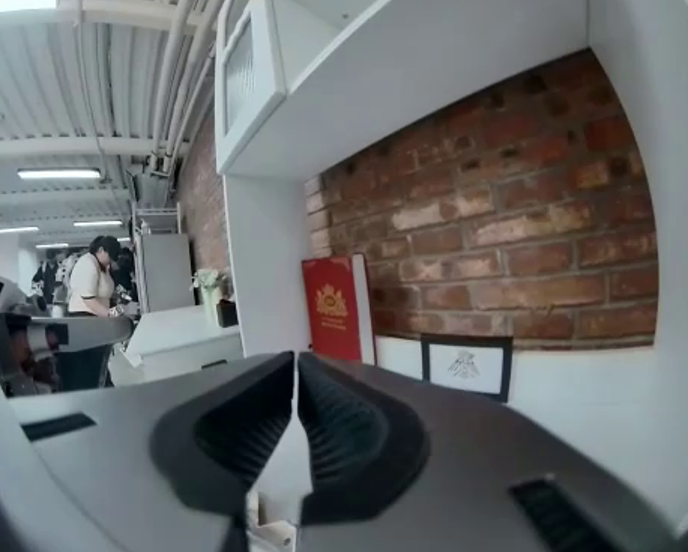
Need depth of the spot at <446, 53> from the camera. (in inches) Approximately 8.1 inches.
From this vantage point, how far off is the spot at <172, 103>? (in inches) Somewhere near 57.5 inches.
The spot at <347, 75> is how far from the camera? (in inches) Its depth is about 9.2 inches.
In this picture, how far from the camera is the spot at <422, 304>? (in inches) Around 20.5 inches.
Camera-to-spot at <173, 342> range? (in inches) Roughly 33.3 inches from the viewpoint.
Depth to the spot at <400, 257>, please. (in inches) Somewhere near 21.2 inches.
